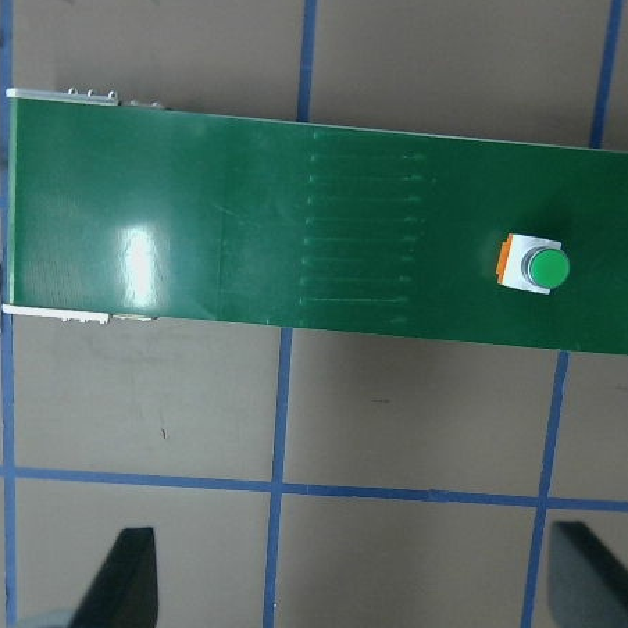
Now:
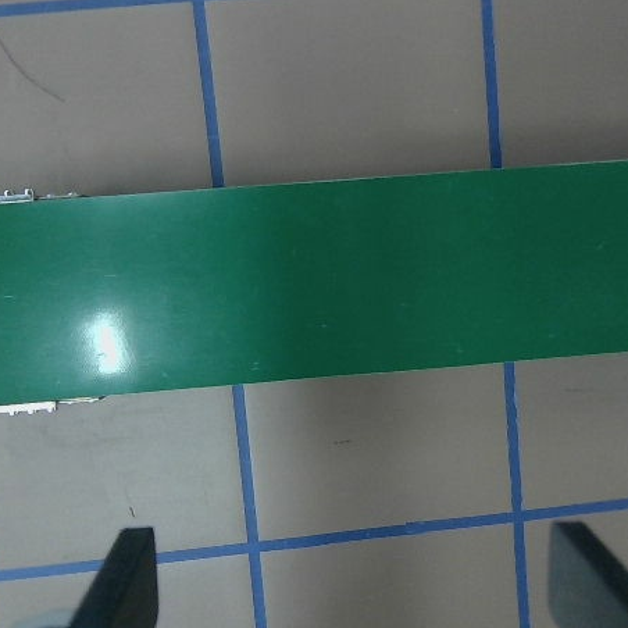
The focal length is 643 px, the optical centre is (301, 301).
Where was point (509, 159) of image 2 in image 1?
[609, 140]
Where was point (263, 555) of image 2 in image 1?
[284, 496]
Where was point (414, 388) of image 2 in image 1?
[464, 360]
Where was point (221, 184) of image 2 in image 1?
[306, 119]
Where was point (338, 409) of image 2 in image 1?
[383, 368]
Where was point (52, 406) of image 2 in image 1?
[104, 318]
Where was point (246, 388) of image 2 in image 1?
[295, 332]
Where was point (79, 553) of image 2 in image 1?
[106, 464]
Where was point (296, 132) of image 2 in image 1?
[392, 76]
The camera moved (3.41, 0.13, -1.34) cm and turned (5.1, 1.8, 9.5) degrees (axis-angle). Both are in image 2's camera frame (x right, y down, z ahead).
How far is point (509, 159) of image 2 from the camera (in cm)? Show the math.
In image 1: (609, 140)
Lens distortion: small
With the camera's turn undone = (609, 140) rotated by (-5.1, -1.8, -9.5) degrees = (554, 156)
Parallax in x = 554 - 509 = 45 px
Pixels from centre = 554 - 301 = 253 px
Depth = (focal length * move right - pixels from centre * move ahead) / parallax = (643 * 3.41 - 253 * (-1.34)) / 45 = (2192.63 - (-339.02)) / 45 = 2531.65 / 45 = 56.3 cm
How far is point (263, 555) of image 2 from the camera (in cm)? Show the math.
In image 1: (284, 496)
Lens distortion: small
With the camera's turn undone = (284, 496) rotated by (-5.1, -1.8, -9.5) degrees = (301, 562)
Parallax in x = 301 - 263 = 38 px
Pixels from centre = 301 - 301 = 0 px
Depth = (focal length * move right - pixels from centre * move ahead) / parallax = (643 * 3.41 - 0 * (-1.34)) / 38 = (2192.63 - 0) / 38 = 2192.63 / 38 = 57.7 cm
